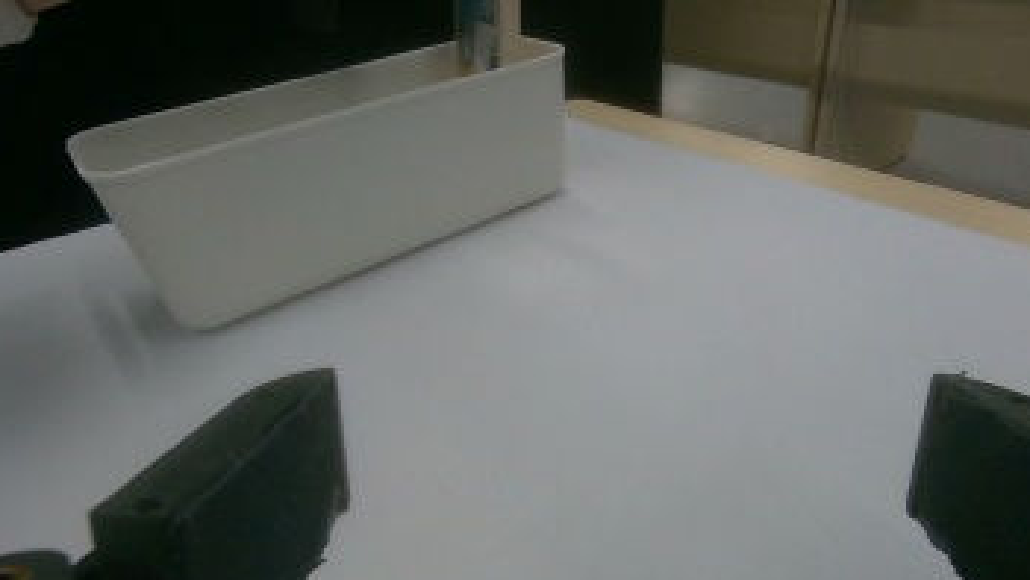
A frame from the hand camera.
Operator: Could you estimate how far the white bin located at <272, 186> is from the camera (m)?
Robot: I'd say 0.331 metres.
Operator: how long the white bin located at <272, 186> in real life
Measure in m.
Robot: Maybe 0.259 metres.
